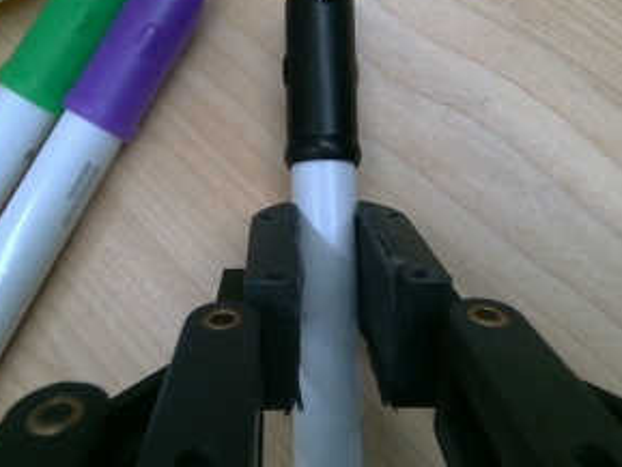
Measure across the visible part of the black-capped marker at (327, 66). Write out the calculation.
Actual size ~ 1.3 cm
Opposite edges: (284, 68), (355, 65)
Size in the image = sqrt((355 - 284)**2 + (68 - 65)**2) = 71 px
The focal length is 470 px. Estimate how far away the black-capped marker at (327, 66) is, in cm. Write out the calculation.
Distance = focal length * actual size / size in the image = 470 * 1.3 / 71 = 8.6 cm
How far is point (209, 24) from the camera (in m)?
0.120
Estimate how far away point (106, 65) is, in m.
0.104
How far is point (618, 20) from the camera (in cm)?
11.5
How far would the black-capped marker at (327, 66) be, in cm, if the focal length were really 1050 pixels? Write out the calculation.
Distance = focal length * actual size / size in the image = 1050 * 1.3 / 71 = 19.2 cm
